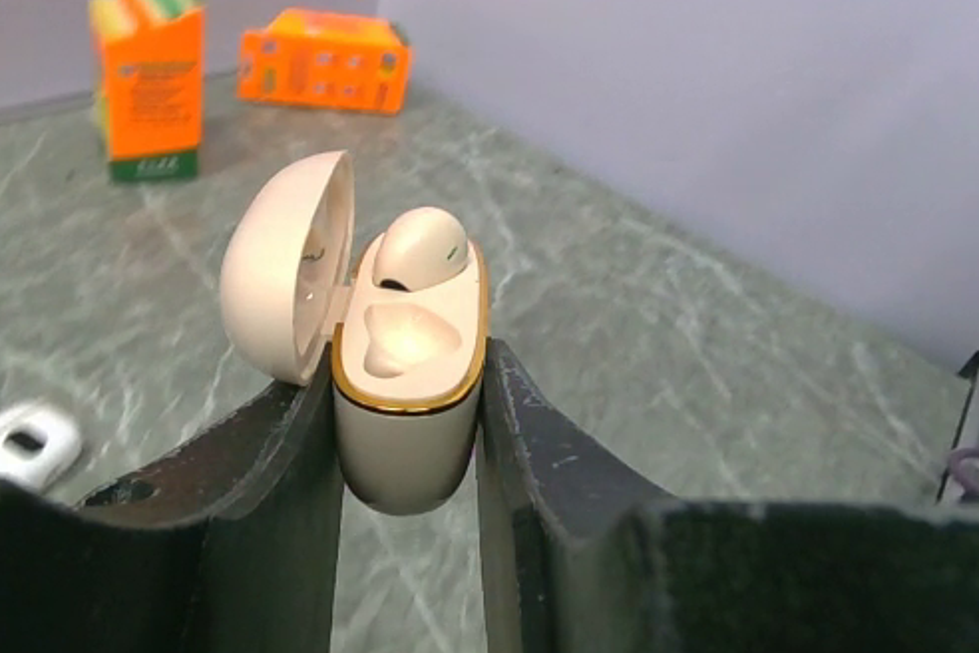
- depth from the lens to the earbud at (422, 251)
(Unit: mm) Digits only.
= 129
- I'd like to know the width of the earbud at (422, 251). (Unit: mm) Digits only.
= 15
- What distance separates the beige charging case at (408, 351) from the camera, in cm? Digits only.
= 11.6
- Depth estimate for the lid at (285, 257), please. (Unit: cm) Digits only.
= 10.6
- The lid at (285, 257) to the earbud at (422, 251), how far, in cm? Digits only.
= 2.9
